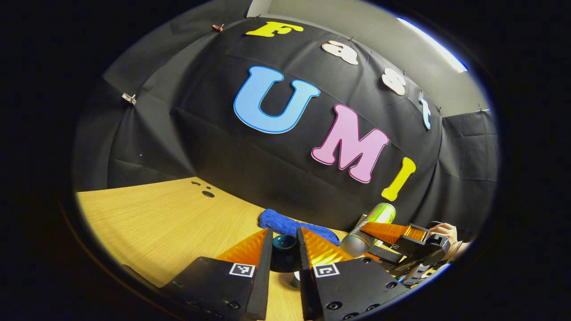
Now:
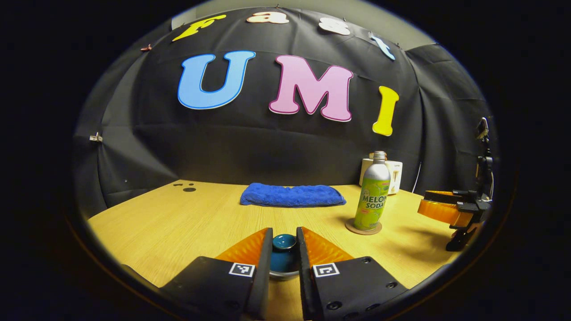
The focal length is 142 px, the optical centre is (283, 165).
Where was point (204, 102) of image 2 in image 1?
[257, 122]
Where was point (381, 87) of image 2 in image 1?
[405, 158]
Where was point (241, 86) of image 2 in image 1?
[296, 122]
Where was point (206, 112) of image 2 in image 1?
[255, 132]
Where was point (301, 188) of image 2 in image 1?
[307, 226]
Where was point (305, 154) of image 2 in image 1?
[321, 198]
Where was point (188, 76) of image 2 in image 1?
[252, 86]
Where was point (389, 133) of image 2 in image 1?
[392, 199]
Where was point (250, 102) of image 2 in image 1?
[297, 140]
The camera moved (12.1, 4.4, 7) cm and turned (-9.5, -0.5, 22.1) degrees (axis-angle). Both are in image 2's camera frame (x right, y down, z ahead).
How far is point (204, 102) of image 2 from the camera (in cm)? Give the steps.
Same point in image 1: (257, 122)
Lens distortion: too large to triangulate
Depth ≈ 43.8 cm
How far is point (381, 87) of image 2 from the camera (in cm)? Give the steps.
Same point in image 1: (405, 158)
Lens distortion: too large to triangulate
Depth ≈ 48.0 cm
